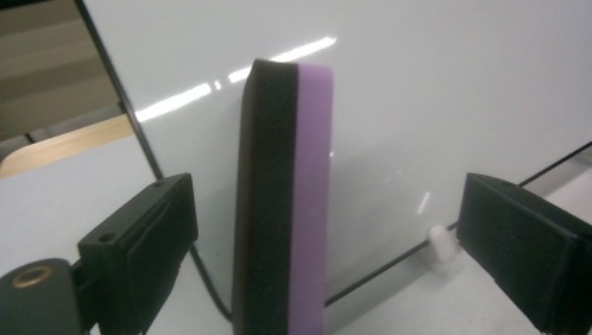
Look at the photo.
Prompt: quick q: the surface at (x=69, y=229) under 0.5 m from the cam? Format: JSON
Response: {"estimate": true}

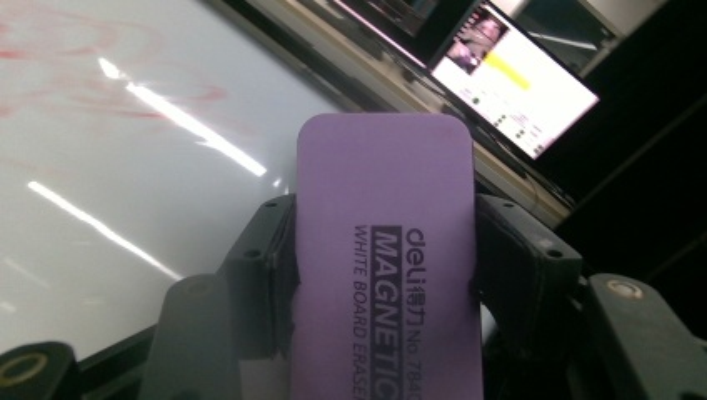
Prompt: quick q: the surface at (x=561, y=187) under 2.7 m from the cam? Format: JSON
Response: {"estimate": true}

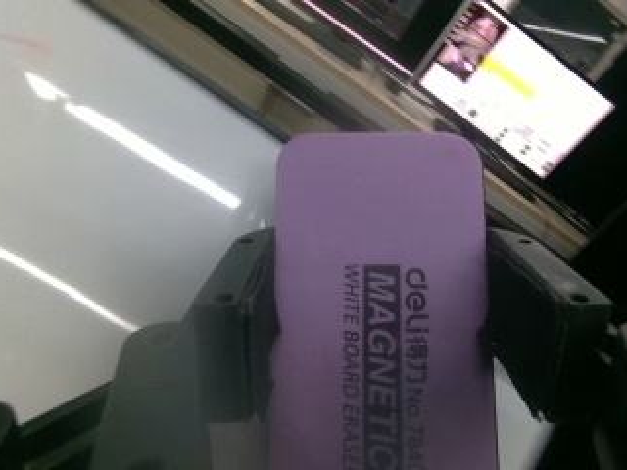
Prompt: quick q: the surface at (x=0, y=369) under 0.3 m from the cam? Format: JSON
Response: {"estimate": true}

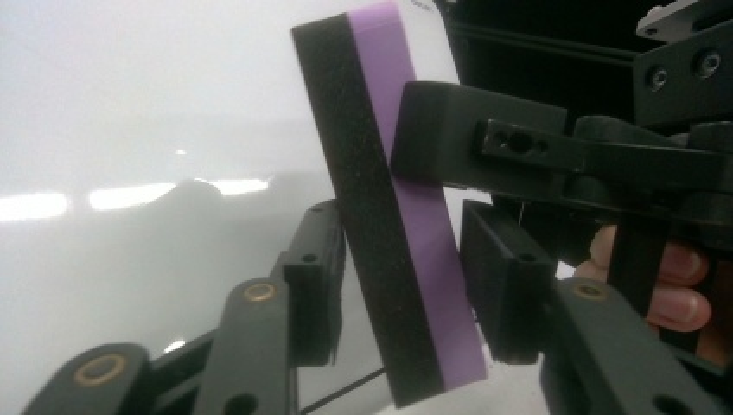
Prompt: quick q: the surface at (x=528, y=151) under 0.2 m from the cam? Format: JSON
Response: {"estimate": true}

